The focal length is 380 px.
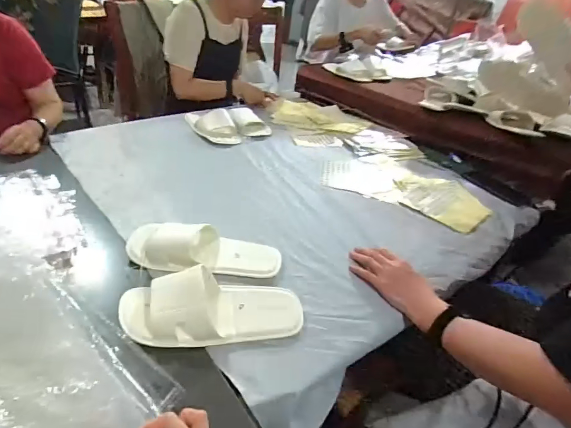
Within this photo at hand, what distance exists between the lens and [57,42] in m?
1.719

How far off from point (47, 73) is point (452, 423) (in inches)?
47.80

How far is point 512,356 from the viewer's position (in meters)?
0.485

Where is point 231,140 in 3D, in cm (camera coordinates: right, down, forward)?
(-15.2, -20.2, 103.2)

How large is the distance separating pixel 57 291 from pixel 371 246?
53.8cm

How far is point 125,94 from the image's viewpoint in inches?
58.14

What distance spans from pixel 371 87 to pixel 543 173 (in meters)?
0.586

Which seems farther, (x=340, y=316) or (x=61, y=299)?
(x=340, y=316)

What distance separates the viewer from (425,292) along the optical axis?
1.999ft

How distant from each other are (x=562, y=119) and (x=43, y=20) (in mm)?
2021

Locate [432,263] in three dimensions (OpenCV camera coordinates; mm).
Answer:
(271, 93, 738)

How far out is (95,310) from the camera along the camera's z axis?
20.14 inches

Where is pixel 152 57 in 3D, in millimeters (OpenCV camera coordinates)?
(-520, -612, 1419)

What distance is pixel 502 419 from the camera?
0.586m

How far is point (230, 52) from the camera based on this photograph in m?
1.269

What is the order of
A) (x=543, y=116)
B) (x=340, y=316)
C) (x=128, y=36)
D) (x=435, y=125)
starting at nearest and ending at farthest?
1. (x=340, y=316)
2. (x=543, y=116)
3. (x=435, y=125)
4. (x=128, y=36)

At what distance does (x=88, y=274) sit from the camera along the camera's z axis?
57.7cm

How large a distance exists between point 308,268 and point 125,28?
1.217m

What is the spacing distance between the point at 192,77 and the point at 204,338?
924mm

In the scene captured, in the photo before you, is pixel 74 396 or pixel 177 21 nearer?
pixel 74 396

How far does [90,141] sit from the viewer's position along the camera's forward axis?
928 millimetres

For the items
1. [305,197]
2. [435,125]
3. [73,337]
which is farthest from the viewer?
[435,125]

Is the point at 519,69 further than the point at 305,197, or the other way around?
the point at 519,69
